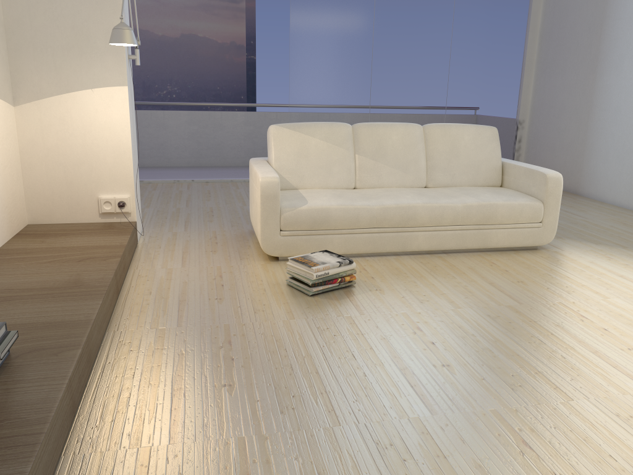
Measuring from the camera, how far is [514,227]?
3.90 m

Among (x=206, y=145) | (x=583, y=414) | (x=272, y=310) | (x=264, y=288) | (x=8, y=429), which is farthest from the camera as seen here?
(x=206, y=145)

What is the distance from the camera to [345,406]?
1.97m

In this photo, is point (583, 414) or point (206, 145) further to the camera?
point (206, 145)

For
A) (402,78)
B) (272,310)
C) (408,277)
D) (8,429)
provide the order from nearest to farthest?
(8,429), (272,310), (408,277), (402,78)

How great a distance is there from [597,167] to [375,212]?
3528 mm

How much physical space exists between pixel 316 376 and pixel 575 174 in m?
5.21

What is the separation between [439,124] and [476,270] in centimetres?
137

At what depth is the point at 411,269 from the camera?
3501mm

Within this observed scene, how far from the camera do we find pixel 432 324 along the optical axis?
2683 millimetres

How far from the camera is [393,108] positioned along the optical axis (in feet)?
22.1

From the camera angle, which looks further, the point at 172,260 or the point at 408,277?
the point at 172,260

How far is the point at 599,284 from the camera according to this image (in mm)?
3305

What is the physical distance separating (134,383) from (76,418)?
0.26 m

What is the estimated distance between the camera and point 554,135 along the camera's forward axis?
21.6 ft

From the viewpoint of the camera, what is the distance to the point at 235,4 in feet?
40.7

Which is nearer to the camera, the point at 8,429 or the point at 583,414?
the point at 8,429

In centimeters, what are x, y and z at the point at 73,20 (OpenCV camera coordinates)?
(-154, -138, 348)

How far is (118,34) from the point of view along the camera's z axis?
2.97 metres

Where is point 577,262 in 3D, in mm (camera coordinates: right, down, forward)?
(1769, 170, 3722)

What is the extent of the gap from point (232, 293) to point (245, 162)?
15.8ft

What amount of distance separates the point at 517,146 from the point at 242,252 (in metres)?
4.82

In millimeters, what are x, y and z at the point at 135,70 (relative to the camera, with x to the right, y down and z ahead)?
(-3539, -3260, 10728)
